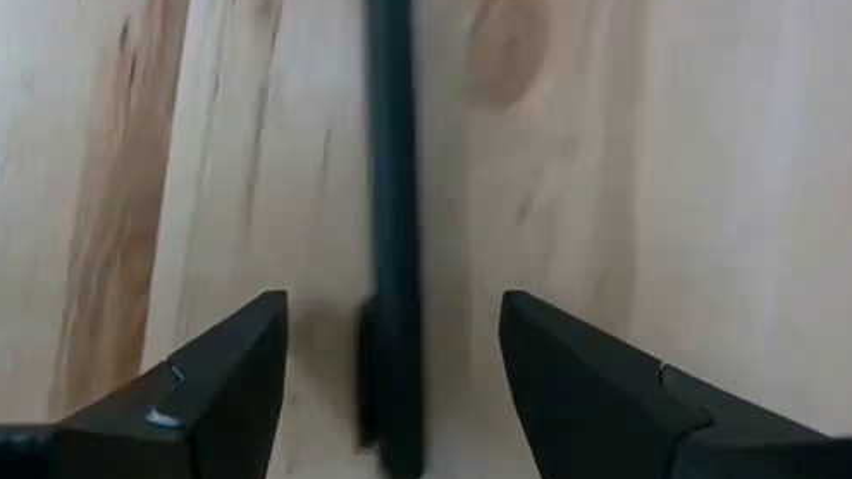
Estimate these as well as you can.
In the gripper's camera frame, the direction toward the black pen at (393, 219) is up.
In the gripper's forward direction, the gap from the tips to the black pen at (393, 219) measures 0.7 centimeters.
